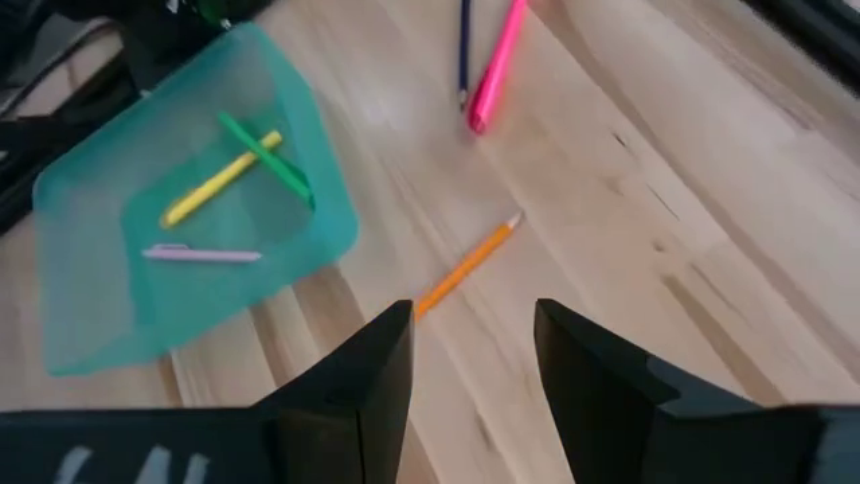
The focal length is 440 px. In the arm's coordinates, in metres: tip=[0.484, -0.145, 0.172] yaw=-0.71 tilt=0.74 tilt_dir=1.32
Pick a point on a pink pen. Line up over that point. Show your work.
Pink pen: pixel (488, 92)
Going straight down, the gripper lands at: (560, 349)
Gap right in the picture ≈ -0.035 m
Gap up in the picture ≈ 0.179 m
Picture right, in the arm's axes = (cos(yaw), sin(yaw)) = (cos(-0.71), sin(-0.71)) = (0.758, -0.652)
Picture up, in the arm's axes = (-sin(yaw), cos(yaw)) = (0.652, 0.758)
Move = gap right · picture right + gap up · picture up = -0.035 · (0.758, -0.652) + 0.179 · (0.652, 0.758) = (0.090, 0.159) m
Goal = tip + move = (0.484, -0.145) + (0.090, 0.159) = (0.574, 0.014) m
Length of the move = √(0.090² + 0.159²) = 0.183 m
Lined up already (within 0.02 m)? 0.183 ≥ 0.02, so no
